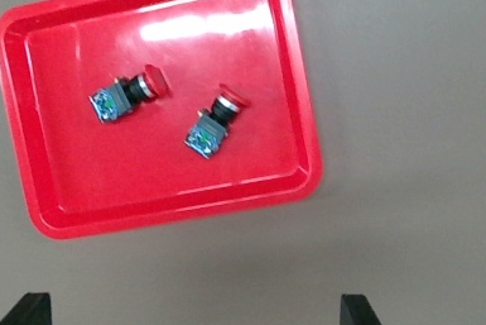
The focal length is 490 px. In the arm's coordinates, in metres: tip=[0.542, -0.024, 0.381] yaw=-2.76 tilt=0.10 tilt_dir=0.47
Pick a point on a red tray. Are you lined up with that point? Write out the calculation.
Red tray: at (215, 24)
Going straight down, the gripper lands at: (254, 140)
Gap right in the picture ≈ -0.042 m
Gap up in the picture ≈ 0.130 m
Picture right, in the arm's axes = (cos(yaw), sin(yaw)) = (cos(-2.76), sin(-2.76)) = (-0.928, -0.372)
Picture up, in the arm's axes = (-sin(yaw), cos(yaw)) = (0.372, -0.928)
Move = gap right * picture right + gap up * picture up = -0.042 * (-0.928, -0.372) + 0.130 * (0.372, -0.928) = (0.087, -0.105) m
Goal = tip + move = (0.542, -0.024) + (0.087, -0.105) = (0.629, -0.129) m
Distance to move = sqrt(0.087^2 + (-0.105)^2) = 0.136 m
Lined up (within 0.02 m)? 0.136 >= 0.02, so no
